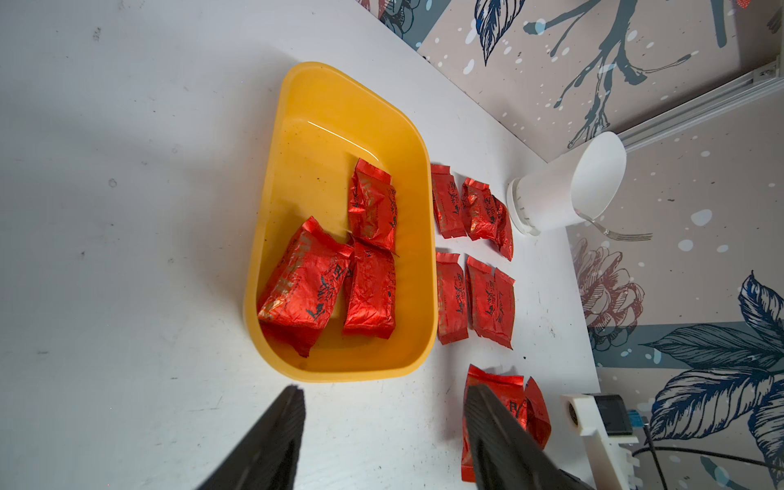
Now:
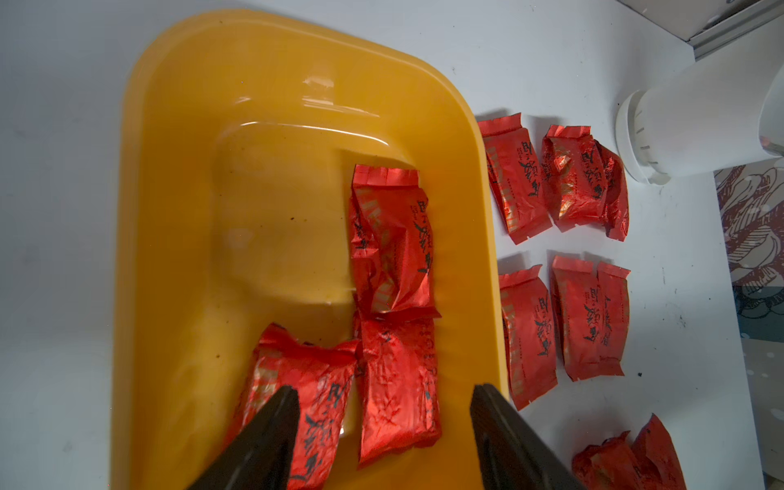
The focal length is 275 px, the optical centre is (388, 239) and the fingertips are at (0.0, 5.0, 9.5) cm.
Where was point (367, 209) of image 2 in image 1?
[362, 183]
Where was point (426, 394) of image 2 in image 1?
[389, 294]
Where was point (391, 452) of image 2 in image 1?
[363, 331]
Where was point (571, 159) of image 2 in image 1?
[477, 197]
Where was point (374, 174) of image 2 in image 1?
[367, 168]
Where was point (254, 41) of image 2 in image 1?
[330, 80]
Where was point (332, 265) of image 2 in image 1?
[337, 212]
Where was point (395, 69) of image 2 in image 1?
[389, 114]
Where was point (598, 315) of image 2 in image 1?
[494, 299]
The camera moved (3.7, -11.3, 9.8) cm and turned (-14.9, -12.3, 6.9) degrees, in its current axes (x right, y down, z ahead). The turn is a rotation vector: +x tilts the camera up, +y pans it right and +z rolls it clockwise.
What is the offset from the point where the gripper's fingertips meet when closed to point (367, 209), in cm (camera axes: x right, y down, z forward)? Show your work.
In image 1: (362, 183)
Lens distortion: small
With the camera's turn undone = (362, 183) rotated by (14.9, 12.3, -6.9) degrees = (410, 103)
Shift in y = 103 - 209 = -106 px
Pixels from centre = 103 - 239 = -136 px
Depth = (focal length * move down - pixels from centre * move ahead) / shift = (275 * (-11.3) - (-136) * 9.8) / (-106) = (-3107.5 - (-1332.8)) / (-106) = -1774.7 / (-106) = 16.7 cm
Right of the camera = (x - centre x) * depth / focal length = (367 - 388) * 16.7 / 275 = -1.3 cm
Down from the camera = (y - centre y) * depth / focal length = (209 - 239) * 16.7 / 275 = -1.8 cm
From the fingertips = (right, down, depth) - fingertips = (-1.3, -1.8, 16.7) - (0.0, 5.0, 9.5) = (-1.3, -6.8, 7.2) cm
Between the fingers? no
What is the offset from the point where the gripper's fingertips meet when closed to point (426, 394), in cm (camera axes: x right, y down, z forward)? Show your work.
In image 1: (389, 294)
Lens distortion: small
With the camera's turn undone = (389, 294) rotated by (14.9, 12.3, -6.9) degrees = (451, 218)
Shift in y = 218 - 394 = -176 px
Pixels from centre = 218 - 239 = -21 px
Depth = (focal length * move down - pixels from centre * move ahead) / shift = (275 * (-11.3) - (-21) * 9.8) / (-176) = (-3107.5 - (-205.8)) / (-176) = -2901.7 / (-176) = 16.5 cm
Right of the camera ~ 2.3 cm
Down from the camera ~ 8.7 cm
From the fingertips = (right, down, depth) - fingertips = (2.3, 8.7, 16.5) - (0.0, 5.0, 9.5) = (2.3, 3.7, 7.0) cm
Between the fingers? no
